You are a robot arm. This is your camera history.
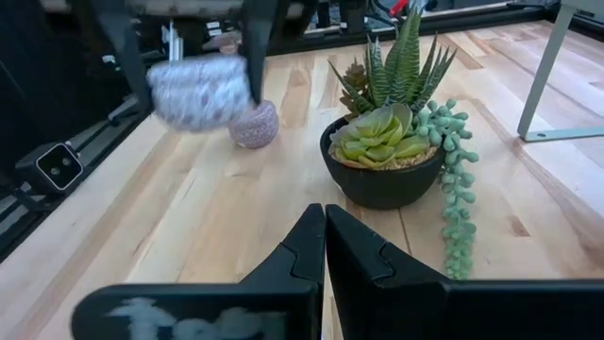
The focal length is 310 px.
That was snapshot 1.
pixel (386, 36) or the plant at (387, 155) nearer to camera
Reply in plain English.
The plant at (387, 155) sits closer.
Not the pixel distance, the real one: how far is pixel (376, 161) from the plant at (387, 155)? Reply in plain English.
Roughly 0.4 in in a straight line.
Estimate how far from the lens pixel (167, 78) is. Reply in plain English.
Approximately 6.9 in.
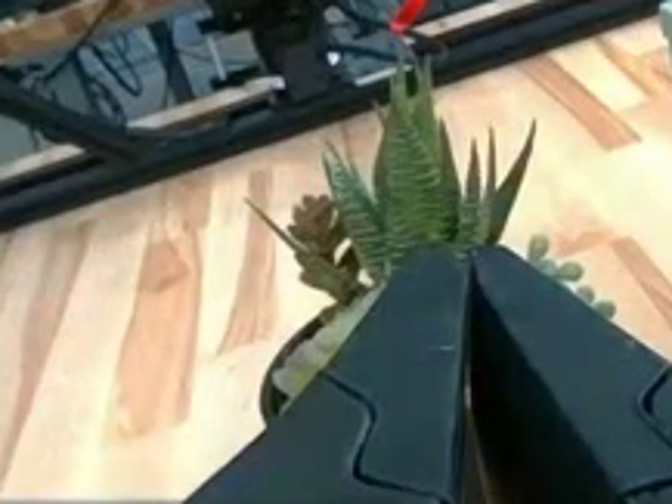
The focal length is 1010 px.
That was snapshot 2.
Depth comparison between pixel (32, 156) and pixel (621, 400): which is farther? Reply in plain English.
Pixel (32, 156) is further.
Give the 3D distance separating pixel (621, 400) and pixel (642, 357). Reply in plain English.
They're about 0.3 in apart.
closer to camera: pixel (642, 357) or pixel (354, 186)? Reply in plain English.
Pixel (642, 357) is nearer.
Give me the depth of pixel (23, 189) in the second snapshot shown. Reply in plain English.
31.1 in.
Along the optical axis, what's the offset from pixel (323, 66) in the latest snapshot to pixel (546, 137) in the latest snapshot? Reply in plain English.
That's about -5.3 in.
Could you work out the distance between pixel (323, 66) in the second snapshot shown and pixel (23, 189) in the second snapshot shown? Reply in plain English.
That's roughly 9.9 in.
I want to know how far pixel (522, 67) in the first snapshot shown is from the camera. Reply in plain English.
That's 17.4 in.
